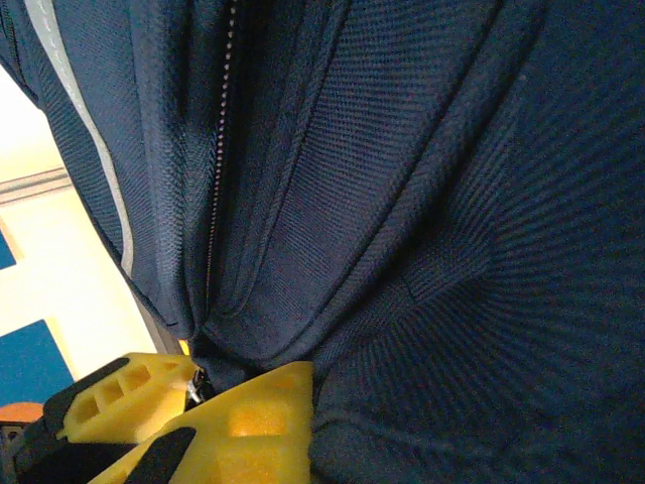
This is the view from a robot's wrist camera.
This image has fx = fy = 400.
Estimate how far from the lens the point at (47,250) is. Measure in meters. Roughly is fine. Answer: 0.72 meters.
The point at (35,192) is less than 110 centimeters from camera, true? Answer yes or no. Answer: Yes.
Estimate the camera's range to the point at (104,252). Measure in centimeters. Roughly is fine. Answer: 76 centimeters.
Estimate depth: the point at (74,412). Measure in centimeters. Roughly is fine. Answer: 18 centimeters.
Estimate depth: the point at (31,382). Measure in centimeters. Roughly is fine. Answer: 65 centimeters.
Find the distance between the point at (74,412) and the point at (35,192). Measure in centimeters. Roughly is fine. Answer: 71 centimeters.
